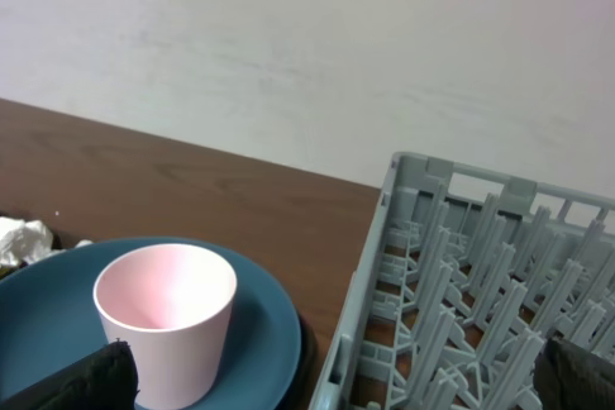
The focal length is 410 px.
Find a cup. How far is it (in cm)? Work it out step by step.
Position in the image: (165, 286)
Edges: (149, 247), (203, 394)
Span in pixels = sqrt((203 - 149)^2 + (394 - 247)^2) = 157 px
Physical span: about 9.8 cm
Depth = focal length * physical span / span in pixels = 410 * 9.8 / 157 = 25.6 cm
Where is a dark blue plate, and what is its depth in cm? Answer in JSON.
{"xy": [27, 328], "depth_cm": 26.7}
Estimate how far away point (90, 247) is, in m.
0.307
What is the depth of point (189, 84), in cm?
60.9
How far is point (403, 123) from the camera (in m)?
0.568
